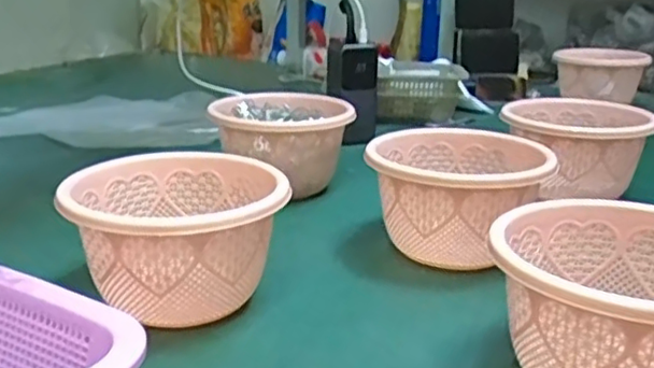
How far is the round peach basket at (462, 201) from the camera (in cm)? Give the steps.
Endpoints: (366, 163), (559, 163)
Actual size ≈ 15.7 cm
Size in the image = 559 - 366 = 193 px
Focal length ≈ 690 px
Distance = focal length * actual size / size in the image = 690 * 15.7 / 193 = 56.1 cm
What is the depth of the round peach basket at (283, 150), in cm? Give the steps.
Endpoints: (209, 115), (356, 115)
Actual size ≈ 15.3 cm
Size in the image = 356 - 209 = 147 px
Distance = focal length * actual size / size in the image = 690 * 15.3 / 147 = 71.8 cm
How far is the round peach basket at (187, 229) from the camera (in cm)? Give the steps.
Endpoints: (53, 196), (292, 194)
Actual size ≈ 16.4 cm
Size in the image = sqrt((292 - 53)^2 + (196 - 194)^2) = 239 px
Distance = focal length * actual size / size in the image = 690 * 16.4 / 239 = 47.3 cm
